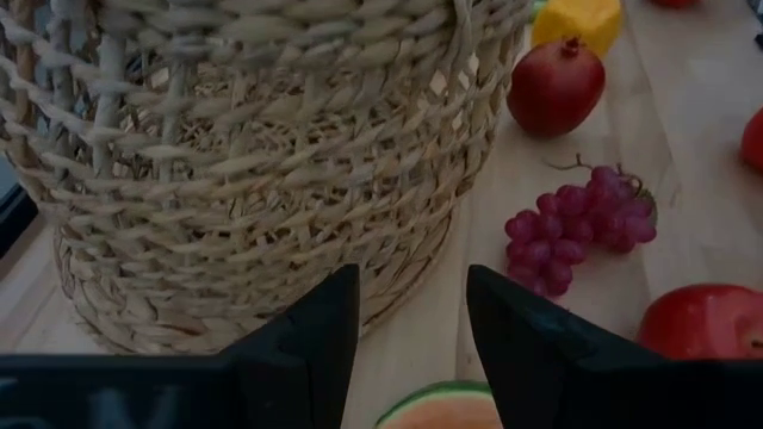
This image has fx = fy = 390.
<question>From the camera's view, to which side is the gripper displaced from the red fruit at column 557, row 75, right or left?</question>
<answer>left</answer>
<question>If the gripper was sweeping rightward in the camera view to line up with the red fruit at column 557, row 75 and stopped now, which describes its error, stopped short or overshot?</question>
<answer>stopped short</answer>
